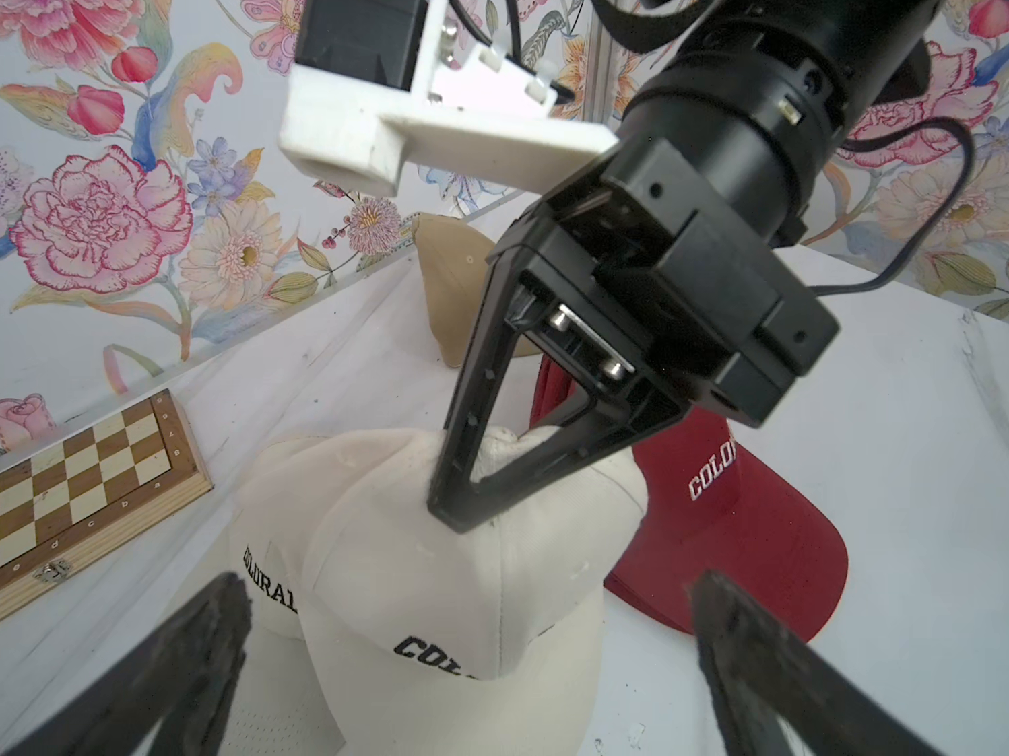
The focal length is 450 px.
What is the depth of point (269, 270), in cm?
58.4
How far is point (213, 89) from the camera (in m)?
0.46
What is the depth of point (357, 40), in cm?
11.1
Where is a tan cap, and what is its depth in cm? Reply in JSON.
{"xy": [453, 246], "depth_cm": 47.9}
